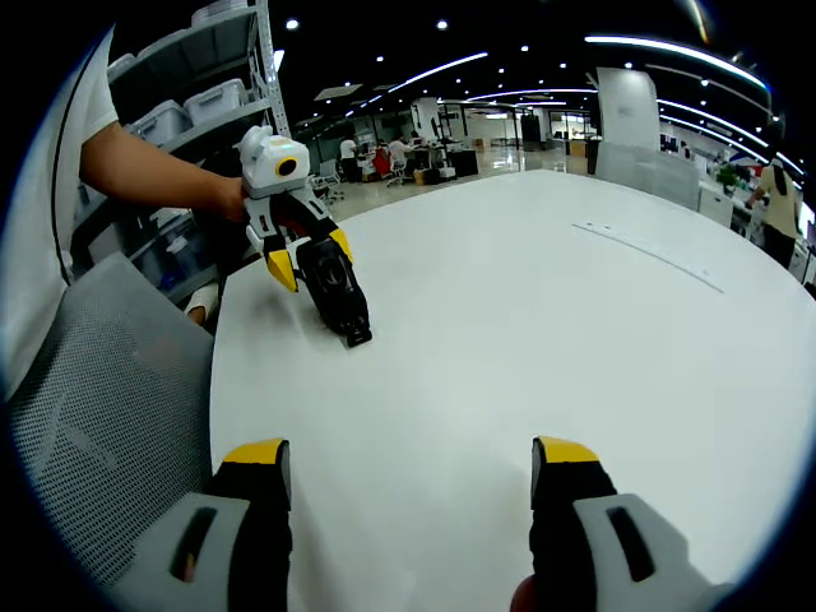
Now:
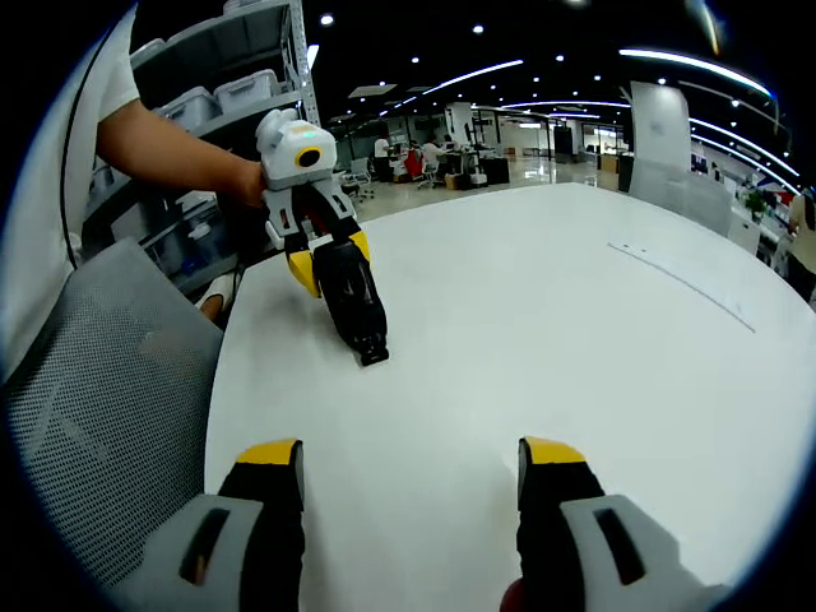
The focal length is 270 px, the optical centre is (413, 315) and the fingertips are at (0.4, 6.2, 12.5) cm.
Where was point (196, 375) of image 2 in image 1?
[193, 379]
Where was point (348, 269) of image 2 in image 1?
[330, 261]
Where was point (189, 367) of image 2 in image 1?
[185, 372]
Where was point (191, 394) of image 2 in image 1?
[190, 397]
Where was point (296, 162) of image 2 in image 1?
[276, 172]
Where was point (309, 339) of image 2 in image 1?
[293, 335]
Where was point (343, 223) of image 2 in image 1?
[321, 224]
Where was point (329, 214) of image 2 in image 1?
[307, 217]
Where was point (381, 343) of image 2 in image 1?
[364, 325]
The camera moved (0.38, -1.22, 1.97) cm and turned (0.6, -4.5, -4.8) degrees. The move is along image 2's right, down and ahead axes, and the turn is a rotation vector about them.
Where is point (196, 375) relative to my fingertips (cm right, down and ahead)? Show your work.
In image 1: (193, 379)
Lens distortion: too large to triangulate
Estimated depth ≈ 22.3 cm
Right of the camera ≈ -24.1 cm
Down from the camera ≈ 6.7 cm
Offset = (right, down, depth) - fingertips = (-24.1, 6.7, 22.3) - (0.4, 6.2, 12.5) = (-24.5, 0.5, 9.8) cm
Is that point where the fingertips would close? no
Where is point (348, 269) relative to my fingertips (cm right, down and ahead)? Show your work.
In image 1: (330, 261)
Lens distortion: too large to triangulate
Estimated depth ≈ 21.5 cm
Right of the camera ≈ -5.3 cm
Down from the camera ≈ -3.8 cm
Offset = (right, down, depth) - fingertips = (-5.3, -3.8, 21.5) - (0.4, 6.2, 12.5) = (-5.7, -10.0, 9.0) cm
Is that point where the fingertips would close? no
